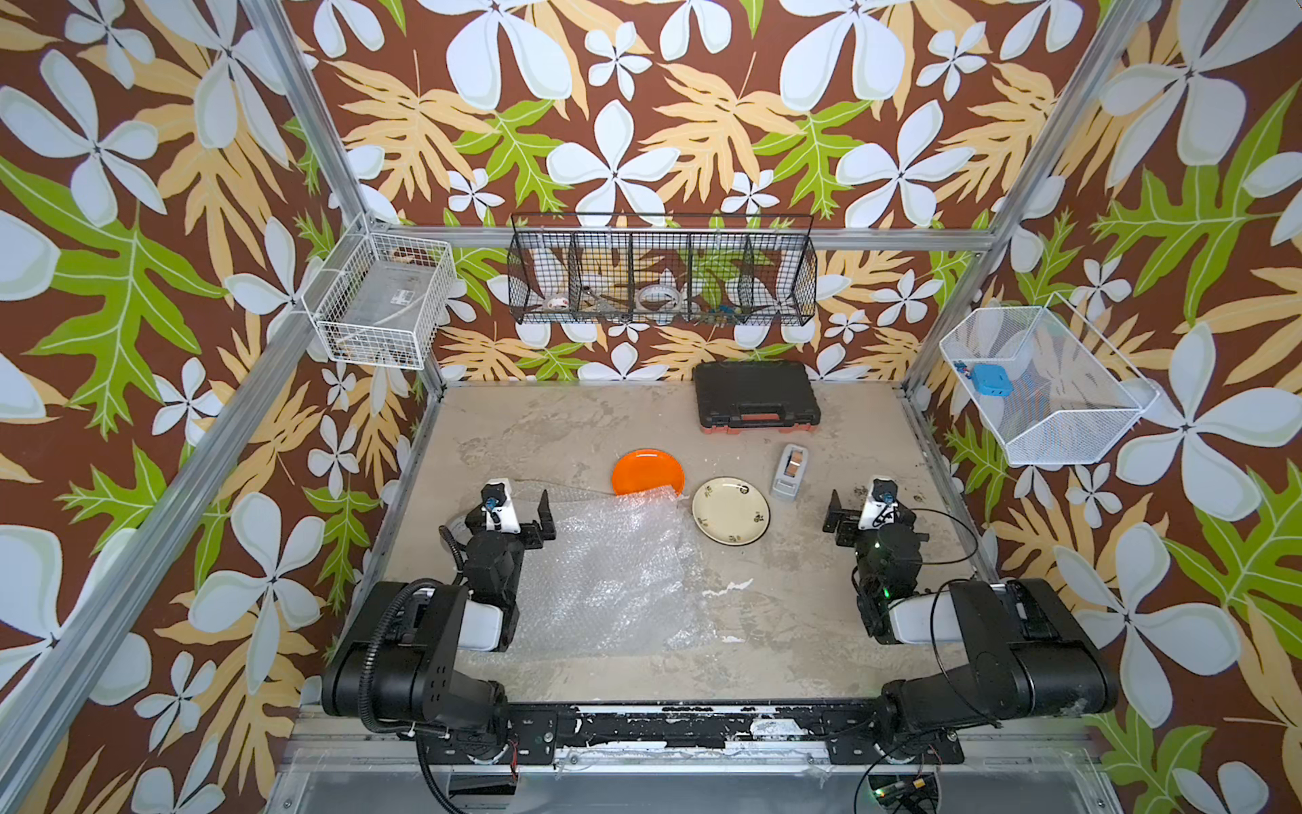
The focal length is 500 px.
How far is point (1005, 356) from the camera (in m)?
0.95
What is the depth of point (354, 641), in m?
0.46
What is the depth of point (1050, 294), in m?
0.83
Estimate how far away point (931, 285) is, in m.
1.05
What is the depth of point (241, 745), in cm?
66.2
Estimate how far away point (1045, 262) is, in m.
0.85
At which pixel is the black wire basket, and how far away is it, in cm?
(574, 269), 98.2 cm
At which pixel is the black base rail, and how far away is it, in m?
(538, 736), 0.752 m
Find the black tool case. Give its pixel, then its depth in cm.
(732, 396), 117.6 cm
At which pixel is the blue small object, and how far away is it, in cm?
(994, 379), 87.4 cm
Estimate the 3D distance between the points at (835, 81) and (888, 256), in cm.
35.9
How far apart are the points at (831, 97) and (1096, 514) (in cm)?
75.3
